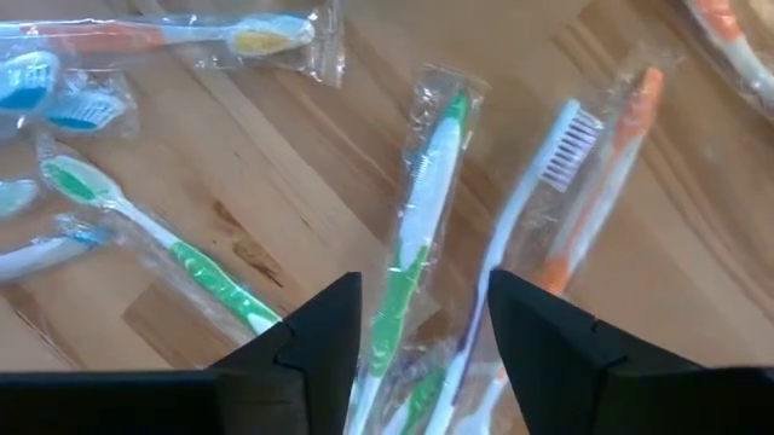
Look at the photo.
closest to fingertips? the white toothbrush at (576,131) / the green handle at (202,270)
The white toothbrush
Is the green-handled toothbrush at (74,177) at a distance of less than 8.4 cm from the tips of the gripper fingers?
No
